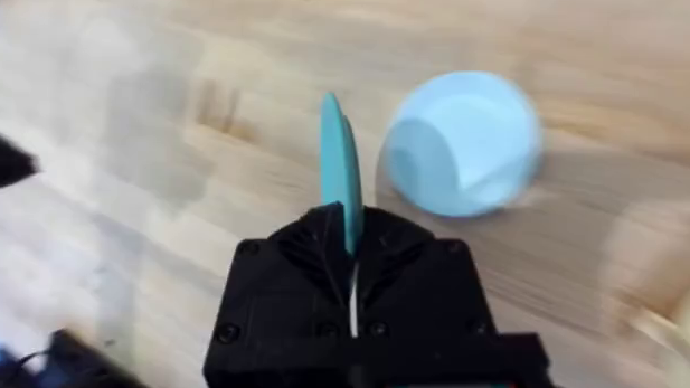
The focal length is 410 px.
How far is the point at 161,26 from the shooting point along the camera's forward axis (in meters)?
0.442

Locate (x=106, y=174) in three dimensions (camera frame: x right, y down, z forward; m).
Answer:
(-0.276, -0.022, 0.475)

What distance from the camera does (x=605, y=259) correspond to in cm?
29.4

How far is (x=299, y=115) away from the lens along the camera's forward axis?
38.1 cm

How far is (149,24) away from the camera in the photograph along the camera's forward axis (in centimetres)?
44.9

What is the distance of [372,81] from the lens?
354 mm

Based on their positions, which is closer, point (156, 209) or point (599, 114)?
point (599, 114)

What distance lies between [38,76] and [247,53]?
0.316 meters

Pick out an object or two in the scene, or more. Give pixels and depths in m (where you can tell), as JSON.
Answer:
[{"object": "round pale light blue plate", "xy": [464, 145], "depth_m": 0.322}, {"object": "round flat teal plate", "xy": [342, 158]}]

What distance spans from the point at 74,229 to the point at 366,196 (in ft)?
1.222

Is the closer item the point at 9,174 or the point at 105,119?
the point at 9,174

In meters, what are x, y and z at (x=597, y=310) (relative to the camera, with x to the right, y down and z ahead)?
(0.184, 0.085, 0.297)

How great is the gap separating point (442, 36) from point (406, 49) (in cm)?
3.1

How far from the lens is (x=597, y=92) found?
0.955ft

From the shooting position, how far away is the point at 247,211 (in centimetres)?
40.5

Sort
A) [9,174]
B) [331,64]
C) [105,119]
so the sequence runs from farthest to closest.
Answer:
[105,119] → [331,64] → [9,174]

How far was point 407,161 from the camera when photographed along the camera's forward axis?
33.9 centimetres

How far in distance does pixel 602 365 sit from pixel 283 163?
0.994 feet
